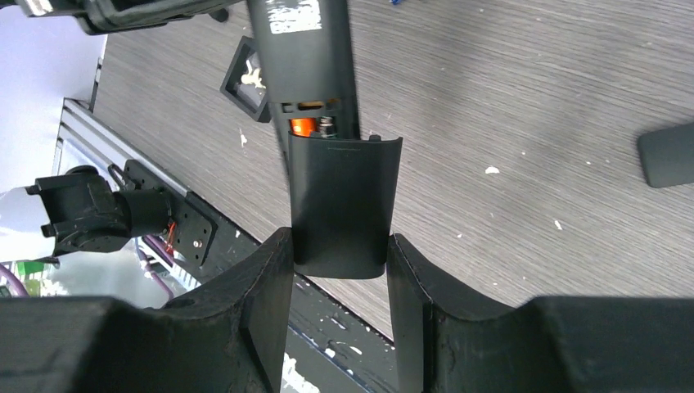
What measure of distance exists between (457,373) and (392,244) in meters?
0.066

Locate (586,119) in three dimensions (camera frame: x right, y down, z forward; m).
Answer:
(0.176, -0.058, 0.261)

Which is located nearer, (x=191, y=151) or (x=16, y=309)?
(x=16, y=309)

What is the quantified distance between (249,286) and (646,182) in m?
0.285

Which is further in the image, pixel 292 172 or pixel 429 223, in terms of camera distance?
pixel 429 223

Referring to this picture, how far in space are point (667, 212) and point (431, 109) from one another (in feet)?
0.611

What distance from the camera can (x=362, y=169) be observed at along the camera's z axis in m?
0.123

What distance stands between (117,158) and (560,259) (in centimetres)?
60.1

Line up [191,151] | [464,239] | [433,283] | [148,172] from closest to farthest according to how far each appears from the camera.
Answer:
[433,283] < [464,239] < [191,151] < [148,172]

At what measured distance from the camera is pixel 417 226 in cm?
33.0

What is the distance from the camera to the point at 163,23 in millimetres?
140

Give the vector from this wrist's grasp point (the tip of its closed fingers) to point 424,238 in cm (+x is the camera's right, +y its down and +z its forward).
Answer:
(7.3, 2.1, 17.8)

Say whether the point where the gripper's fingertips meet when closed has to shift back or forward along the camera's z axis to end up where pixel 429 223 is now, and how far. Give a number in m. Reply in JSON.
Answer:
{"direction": "forward", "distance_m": 0.175}

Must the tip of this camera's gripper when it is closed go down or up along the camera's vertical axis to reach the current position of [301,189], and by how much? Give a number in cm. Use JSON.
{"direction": "up", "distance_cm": 2.0}

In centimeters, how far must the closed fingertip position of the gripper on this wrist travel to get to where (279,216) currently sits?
26.9

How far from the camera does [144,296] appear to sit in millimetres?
543

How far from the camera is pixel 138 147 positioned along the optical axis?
52.4cm

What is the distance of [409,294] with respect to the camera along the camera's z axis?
8.3 cm

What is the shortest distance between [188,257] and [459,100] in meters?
0.393

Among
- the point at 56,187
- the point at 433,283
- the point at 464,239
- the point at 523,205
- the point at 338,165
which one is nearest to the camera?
the point at 433,283

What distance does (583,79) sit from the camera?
0.259 metres

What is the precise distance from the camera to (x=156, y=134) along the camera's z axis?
19.74 inches

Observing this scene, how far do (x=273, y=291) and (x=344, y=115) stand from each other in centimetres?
8.6

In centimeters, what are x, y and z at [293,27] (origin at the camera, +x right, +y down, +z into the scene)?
(-2.1, -6.5, 13.4)

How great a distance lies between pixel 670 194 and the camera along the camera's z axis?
0.241m

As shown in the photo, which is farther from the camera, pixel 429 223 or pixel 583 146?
pixel 429 223

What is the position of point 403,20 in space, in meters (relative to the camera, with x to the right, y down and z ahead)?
(0.050, -0.160, 0.319)
